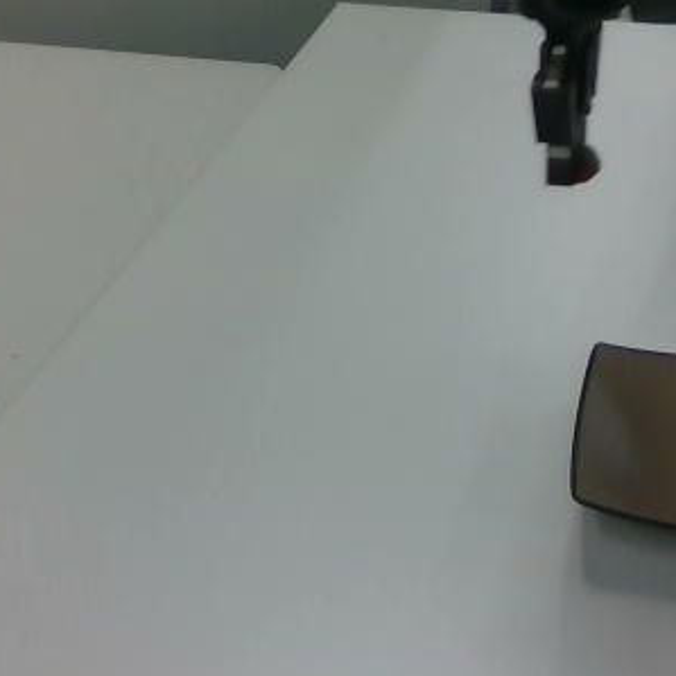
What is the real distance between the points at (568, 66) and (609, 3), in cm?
4.8
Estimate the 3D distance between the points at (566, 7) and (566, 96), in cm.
5.8
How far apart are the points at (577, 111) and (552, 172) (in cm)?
5.1
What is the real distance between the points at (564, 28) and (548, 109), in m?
0.055
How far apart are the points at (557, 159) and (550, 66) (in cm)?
8.1
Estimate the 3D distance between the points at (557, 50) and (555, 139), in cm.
6.2
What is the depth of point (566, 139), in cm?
96.8
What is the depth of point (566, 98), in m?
0.934
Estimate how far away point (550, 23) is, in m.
0.937
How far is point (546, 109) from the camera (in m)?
0.952
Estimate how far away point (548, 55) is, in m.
0.946
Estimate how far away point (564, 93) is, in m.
0.931
